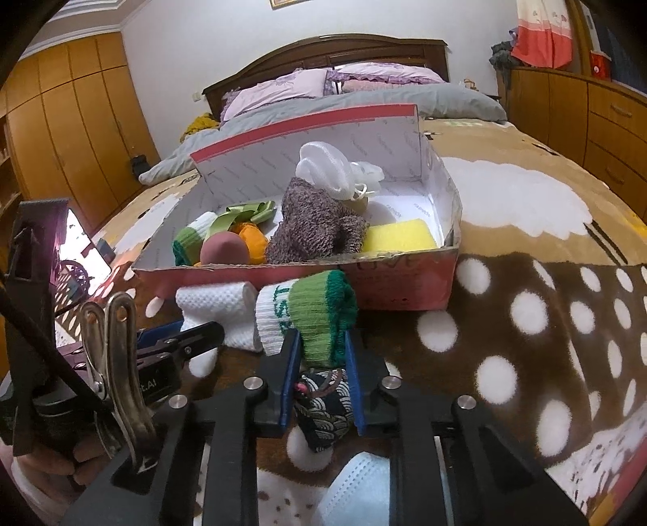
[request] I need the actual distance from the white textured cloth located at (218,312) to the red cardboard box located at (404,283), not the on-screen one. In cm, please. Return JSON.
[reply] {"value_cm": 11.6}
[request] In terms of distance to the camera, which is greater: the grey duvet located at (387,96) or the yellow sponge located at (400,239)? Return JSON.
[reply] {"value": "grey duvet"}
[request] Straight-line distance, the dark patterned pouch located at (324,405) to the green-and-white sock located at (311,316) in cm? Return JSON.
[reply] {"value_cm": 4.1}
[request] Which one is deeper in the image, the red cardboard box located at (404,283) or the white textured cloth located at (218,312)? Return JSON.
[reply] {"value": "white textured cloth"}
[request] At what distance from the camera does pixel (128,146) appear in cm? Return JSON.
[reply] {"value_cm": 171.2}
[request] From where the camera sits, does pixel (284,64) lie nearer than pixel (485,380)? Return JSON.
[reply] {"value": false}
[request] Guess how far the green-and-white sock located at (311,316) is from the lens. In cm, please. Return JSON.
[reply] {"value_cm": 11.4}
